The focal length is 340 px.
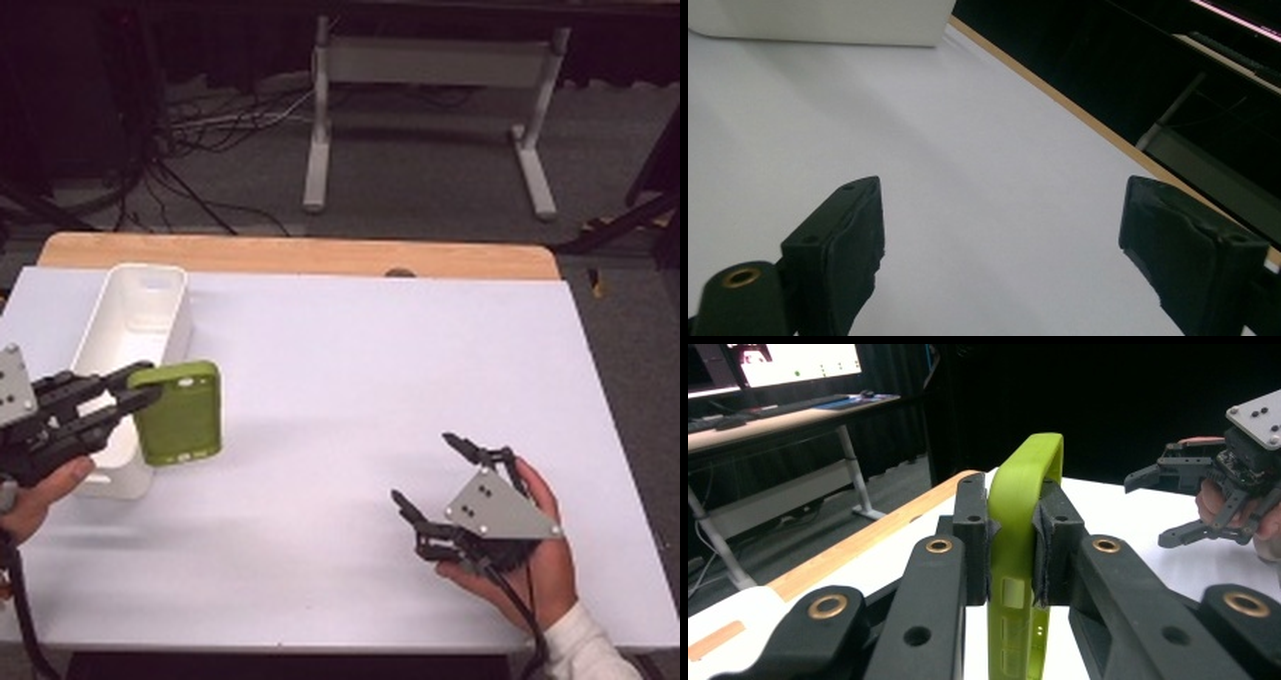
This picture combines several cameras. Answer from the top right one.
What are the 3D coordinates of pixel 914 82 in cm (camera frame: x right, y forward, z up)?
(-7.2, 34.7, 8.8)

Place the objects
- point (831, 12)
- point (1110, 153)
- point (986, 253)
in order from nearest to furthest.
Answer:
point (986, 253)
point (831, 12)
point (1110, 153)

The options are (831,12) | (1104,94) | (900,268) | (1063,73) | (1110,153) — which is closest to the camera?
(900,268)

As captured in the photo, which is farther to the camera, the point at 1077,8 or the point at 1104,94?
the point at 1104,94

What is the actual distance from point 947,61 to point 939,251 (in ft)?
0.950

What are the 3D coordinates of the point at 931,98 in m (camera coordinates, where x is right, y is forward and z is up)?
(-0.053, 0.335, 0.069)

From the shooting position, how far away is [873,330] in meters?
0.151

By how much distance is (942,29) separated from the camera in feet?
1.367

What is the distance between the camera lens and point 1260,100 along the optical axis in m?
0.953

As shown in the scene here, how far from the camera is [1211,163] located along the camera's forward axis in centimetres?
159.5

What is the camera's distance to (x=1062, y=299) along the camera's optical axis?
21.0cm

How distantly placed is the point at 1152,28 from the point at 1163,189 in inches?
45.55

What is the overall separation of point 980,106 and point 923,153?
0.405ft

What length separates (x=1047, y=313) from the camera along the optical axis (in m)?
0.197

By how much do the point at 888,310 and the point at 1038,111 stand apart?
30.9 cm

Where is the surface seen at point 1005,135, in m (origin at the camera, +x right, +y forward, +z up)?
(0.020, 0.338, 0.032)

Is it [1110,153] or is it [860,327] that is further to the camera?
[1110,153]

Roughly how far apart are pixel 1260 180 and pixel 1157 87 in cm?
65.2

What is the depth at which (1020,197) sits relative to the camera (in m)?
0.271

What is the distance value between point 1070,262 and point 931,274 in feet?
0.345

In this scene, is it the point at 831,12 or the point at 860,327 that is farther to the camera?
the point at 831,12

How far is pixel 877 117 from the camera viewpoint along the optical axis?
277mm

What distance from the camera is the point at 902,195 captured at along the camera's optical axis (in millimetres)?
222
